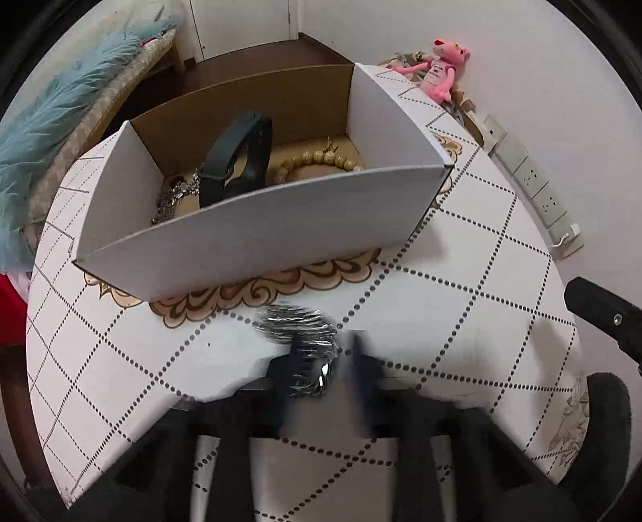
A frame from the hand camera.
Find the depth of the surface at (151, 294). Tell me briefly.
Maybe 12.3 centimeters.
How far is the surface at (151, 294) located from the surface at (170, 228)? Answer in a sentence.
I'd say 7.2 centimeters.
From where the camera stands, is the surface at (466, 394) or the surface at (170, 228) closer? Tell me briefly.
Should be the surface at (170, 228).
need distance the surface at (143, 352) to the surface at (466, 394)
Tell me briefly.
Close to 20.2 centimeters.
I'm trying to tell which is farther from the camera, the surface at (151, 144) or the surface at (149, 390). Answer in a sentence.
The surface at (151, 144) is farther.
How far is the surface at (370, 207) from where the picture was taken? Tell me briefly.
10.4 centimeters or so.
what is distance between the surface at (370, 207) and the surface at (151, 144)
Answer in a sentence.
It's about 17.4 centimeters.
